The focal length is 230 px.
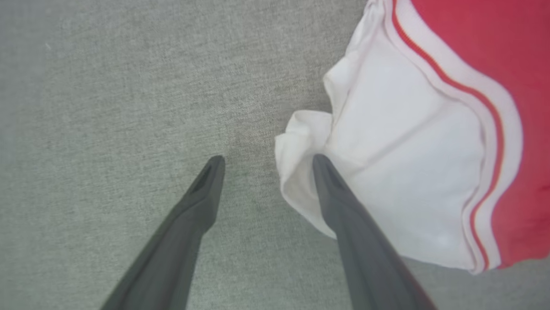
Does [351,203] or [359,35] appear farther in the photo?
[359,35]

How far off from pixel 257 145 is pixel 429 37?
0.103 m

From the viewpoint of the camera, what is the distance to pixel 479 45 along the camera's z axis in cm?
10.4

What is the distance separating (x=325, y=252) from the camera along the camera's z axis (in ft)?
0.403

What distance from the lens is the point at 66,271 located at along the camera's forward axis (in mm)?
143

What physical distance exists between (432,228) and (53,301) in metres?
0.240

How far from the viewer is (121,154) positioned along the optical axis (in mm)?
133

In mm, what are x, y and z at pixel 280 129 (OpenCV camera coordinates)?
(3, -13, 119)

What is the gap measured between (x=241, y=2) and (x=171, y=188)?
114 mm

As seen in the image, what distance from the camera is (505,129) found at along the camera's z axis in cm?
10.0

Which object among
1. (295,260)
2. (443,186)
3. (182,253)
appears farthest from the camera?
(295,260)

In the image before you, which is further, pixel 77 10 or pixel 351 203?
pixel 77 10

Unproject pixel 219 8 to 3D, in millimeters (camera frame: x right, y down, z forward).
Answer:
(-32, -84, 125)

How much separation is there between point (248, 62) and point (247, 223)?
0.089 m

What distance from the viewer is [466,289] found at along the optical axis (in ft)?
0.388

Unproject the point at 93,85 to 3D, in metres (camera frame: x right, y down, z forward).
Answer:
(-0.113, -0.043, 0.136)

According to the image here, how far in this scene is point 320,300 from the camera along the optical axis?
0.417 feet

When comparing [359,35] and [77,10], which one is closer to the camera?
[359,35]

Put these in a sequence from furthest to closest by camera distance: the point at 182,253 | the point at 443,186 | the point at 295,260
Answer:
the point at 295,260 → the point at 443,186 → the point at 182,253

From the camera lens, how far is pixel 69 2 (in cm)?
14.3

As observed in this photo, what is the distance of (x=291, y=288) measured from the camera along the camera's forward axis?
0.419 feet

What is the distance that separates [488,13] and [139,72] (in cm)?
19.4

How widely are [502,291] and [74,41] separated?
300mm
